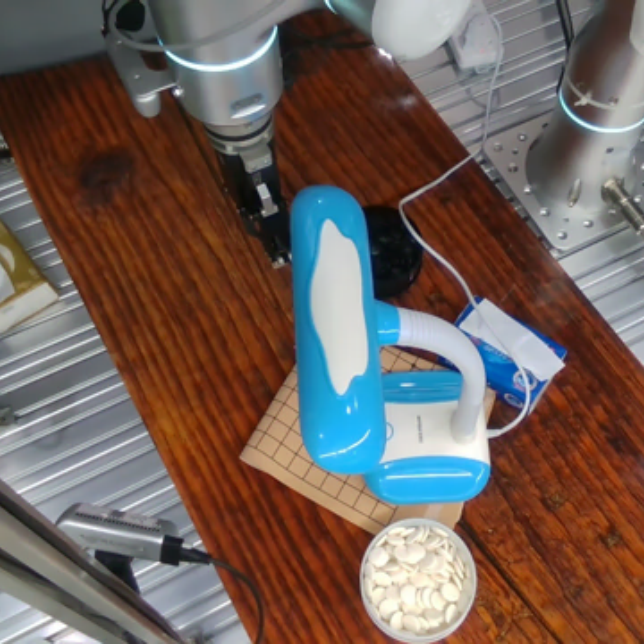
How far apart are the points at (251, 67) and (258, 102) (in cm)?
4.1
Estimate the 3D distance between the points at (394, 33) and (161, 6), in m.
0.18
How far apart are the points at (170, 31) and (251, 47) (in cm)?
6.4
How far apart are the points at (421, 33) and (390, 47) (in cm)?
2.6
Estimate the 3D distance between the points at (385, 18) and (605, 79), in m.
0.48
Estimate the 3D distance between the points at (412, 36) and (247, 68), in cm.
15.1
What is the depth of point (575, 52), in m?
1.04
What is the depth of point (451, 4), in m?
0.64
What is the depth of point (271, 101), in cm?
74.2
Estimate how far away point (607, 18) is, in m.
0.95
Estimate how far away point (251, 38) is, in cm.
66.7
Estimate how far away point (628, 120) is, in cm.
105.8
